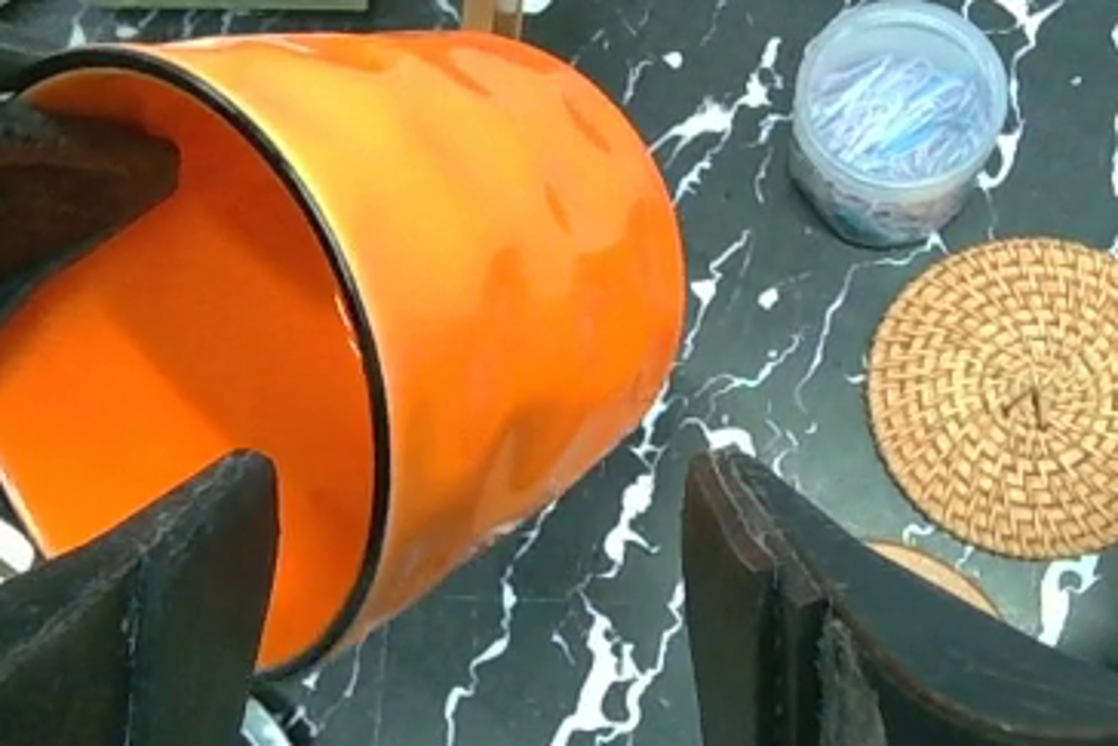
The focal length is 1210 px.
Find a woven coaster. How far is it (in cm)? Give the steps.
Position in the image: (1036, 400)
Endpoints: (960, 252), (1106, 544)
Span in the image = √((1106 − 960)² + (544 − 252)²) = 326 px
Actual span ≈ 9.8 cm
Distance = focal length × actual span ÷ span in the image = 1210 × 9.8 ÷ 326 = 36.4 cm
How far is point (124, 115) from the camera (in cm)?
17.0
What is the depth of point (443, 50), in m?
0.179
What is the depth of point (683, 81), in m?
0.414
